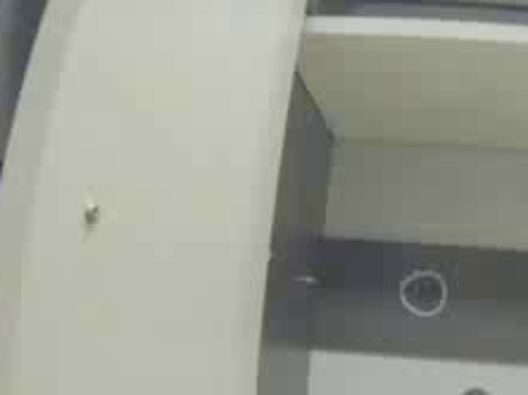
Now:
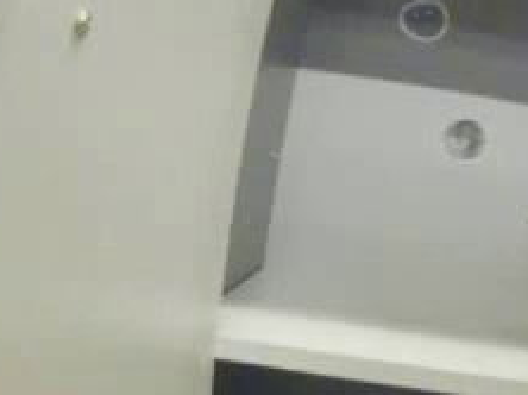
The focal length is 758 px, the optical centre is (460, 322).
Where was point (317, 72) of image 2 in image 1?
[329, 354]
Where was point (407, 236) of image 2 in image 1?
out of view
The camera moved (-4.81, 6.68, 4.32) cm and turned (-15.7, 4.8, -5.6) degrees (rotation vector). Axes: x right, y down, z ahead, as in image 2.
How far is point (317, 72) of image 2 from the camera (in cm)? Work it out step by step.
Match in image 1: (329, 354)
Lens distortion: too large to triangulate
Depth by eye ≈ 59.0 cm
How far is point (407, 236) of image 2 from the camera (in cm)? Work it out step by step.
Match in image 1: out of view, so can't triangulate
Depth by eye ≈ 63.1 cm
